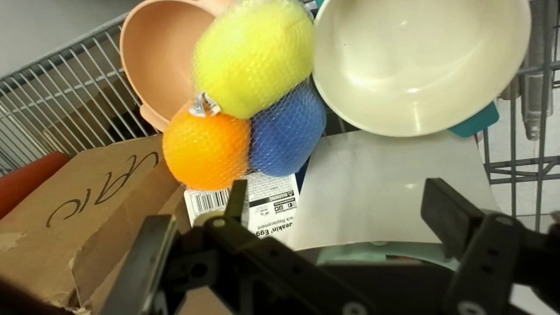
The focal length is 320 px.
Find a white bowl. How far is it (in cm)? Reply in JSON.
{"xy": [418, 58], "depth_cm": 23.4}
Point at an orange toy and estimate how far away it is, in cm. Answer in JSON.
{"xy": [204, 140], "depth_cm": 21.8}
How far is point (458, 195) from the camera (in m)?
0.136
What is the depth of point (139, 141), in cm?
39.2
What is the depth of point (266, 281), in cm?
8.5
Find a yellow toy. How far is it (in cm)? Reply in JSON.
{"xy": [253, 49], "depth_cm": 18.3}
